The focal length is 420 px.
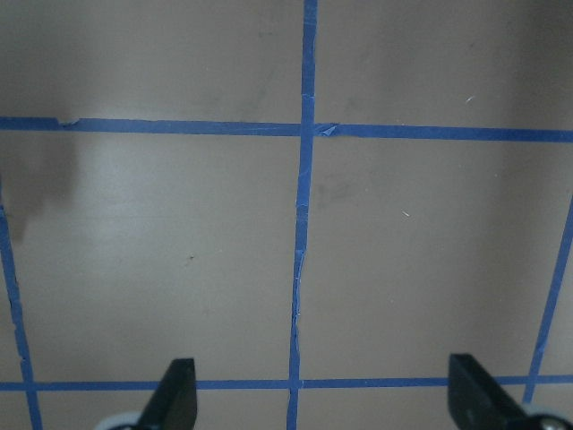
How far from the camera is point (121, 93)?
0.309 metres

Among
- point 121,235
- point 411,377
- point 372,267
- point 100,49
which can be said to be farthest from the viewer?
point 411,377

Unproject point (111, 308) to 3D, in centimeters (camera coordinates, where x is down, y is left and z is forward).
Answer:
(8.0, 15.3, 36.1)

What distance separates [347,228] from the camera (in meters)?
0.352

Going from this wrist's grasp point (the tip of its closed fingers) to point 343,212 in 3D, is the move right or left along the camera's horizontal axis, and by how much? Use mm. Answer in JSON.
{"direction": "right", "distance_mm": 34}

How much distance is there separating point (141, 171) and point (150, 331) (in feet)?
0.475

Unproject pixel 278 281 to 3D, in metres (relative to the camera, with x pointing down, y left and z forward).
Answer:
(0.057, 0.008, 0.363)

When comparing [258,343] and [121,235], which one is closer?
[121,235]

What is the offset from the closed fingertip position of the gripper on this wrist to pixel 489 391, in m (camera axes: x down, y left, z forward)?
(-0.008, -0.045, -0.042)

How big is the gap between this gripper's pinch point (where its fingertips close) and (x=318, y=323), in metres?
0.222

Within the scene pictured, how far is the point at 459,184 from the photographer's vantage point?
0.346 m

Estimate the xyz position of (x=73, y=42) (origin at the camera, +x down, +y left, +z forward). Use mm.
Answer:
(-125, 154, 297)

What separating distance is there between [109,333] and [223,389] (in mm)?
116

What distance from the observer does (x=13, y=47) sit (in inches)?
11.63

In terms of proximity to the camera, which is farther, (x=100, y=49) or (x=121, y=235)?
(x=121, y=235)

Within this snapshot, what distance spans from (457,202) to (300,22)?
0.193 metres

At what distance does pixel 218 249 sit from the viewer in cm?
35.1

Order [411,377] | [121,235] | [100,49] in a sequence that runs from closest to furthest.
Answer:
[100,49]
[121,235]
[411,377]

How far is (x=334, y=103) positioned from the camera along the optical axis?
320 mm

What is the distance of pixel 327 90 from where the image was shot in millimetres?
317

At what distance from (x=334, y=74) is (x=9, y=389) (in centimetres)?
39.9

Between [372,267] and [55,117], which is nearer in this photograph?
[55,117]

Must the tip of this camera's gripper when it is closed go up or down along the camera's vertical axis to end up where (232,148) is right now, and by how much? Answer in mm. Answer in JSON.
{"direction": "up", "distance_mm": 111}

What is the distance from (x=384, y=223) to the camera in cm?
35.3

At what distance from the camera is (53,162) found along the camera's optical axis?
1.053 ft

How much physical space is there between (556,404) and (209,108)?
1.459 ft

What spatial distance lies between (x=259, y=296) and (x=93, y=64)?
8.84 inches
